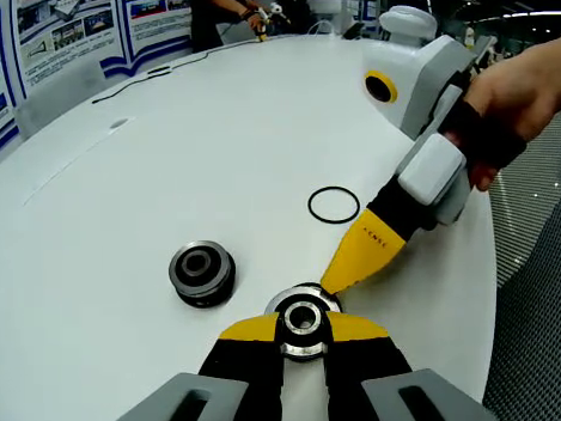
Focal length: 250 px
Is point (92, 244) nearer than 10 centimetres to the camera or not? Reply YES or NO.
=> NO
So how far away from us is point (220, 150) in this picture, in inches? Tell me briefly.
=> The z-distance from the camera to point (220, 150) is 11.4 inches.
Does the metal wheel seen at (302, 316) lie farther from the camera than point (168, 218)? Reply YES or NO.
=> NO
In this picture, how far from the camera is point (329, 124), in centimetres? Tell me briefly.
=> In this image, the depth of point (329, 124) is roughly 32.0 centimetres.
